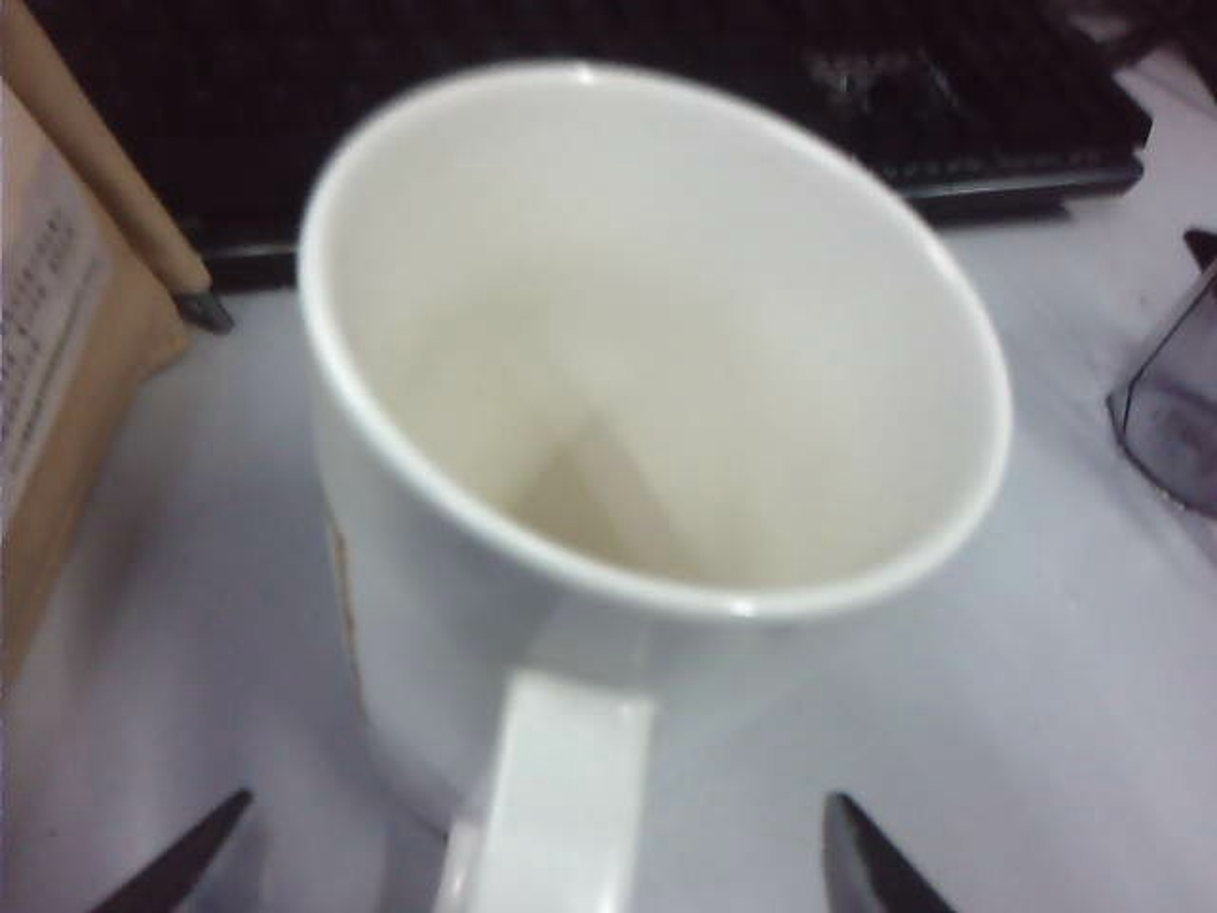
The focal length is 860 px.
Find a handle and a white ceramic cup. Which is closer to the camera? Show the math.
Handle: pixel (556, 854), depth: about 8.0 cm
White ceramic cup: pixel (660, 385), depth: about 15.0 cm
Compare the depths: 8.0 < 15.0
Closer: handle
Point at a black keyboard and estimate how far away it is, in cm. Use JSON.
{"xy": [985, 109], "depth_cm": 33.1}
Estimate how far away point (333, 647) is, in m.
0.19
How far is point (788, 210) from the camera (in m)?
0.12
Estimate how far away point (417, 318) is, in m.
0.12
